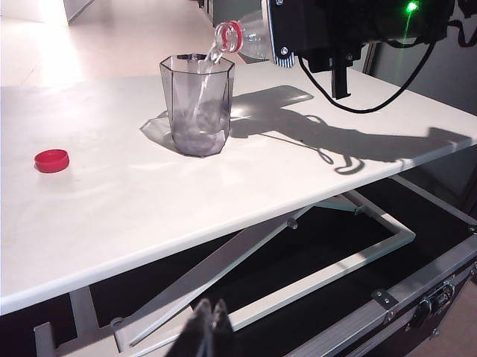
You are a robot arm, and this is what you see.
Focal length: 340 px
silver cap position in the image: No silver cap in view
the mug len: 12.0 cm
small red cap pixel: (51, 160)
